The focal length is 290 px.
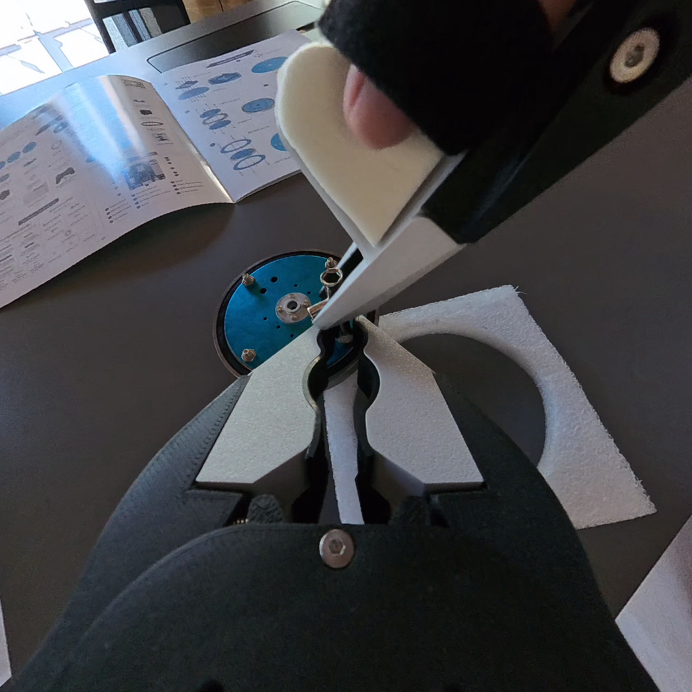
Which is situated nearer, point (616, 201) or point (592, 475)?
point (592, 475)

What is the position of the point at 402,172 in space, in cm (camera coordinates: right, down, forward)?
(1.4, -4.4, 7.3)

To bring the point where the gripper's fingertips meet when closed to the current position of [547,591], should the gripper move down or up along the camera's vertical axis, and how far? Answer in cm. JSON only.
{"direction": "down", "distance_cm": 5.4}

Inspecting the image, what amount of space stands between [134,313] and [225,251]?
0.252 feet

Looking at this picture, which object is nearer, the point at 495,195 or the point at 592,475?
the point at 495,195

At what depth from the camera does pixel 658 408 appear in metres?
0.149

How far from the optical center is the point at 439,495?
62 millimetres

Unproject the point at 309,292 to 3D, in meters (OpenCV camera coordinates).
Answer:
(-0.021, -0.031, 0.169)

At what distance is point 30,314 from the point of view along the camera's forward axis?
21.0 centimetres

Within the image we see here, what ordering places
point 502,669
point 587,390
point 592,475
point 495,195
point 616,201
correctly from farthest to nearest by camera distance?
point 616,201
point 587,390
point 592,475
point 495,195
point 502,669

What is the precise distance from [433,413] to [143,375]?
180mm

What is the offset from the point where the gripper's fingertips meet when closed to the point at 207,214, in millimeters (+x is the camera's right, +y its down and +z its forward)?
(-116, -96, 92)

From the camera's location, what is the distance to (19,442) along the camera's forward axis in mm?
167

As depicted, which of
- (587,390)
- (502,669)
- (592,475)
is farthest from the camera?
(587,390)

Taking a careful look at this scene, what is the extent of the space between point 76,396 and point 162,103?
34.9 centimetres

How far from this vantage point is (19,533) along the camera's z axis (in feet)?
0.478

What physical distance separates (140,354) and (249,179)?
6.93 inches

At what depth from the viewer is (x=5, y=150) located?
0.309m

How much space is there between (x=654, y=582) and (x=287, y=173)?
33.7 cm

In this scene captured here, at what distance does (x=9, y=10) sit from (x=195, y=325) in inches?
139.81

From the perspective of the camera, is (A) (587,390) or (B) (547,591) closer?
(B) (547,591)

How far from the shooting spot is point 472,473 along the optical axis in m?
0.066

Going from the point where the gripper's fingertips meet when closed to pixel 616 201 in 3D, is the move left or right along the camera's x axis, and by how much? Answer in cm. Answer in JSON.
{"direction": "right", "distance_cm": 20.0}

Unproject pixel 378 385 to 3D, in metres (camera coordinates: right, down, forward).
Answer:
(0.010, 0.012, 0.092)

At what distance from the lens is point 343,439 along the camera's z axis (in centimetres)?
15.2

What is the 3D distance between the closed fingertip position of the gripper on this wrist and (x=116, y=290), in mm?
181

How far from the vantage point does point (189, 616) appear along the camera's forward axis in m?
0.043
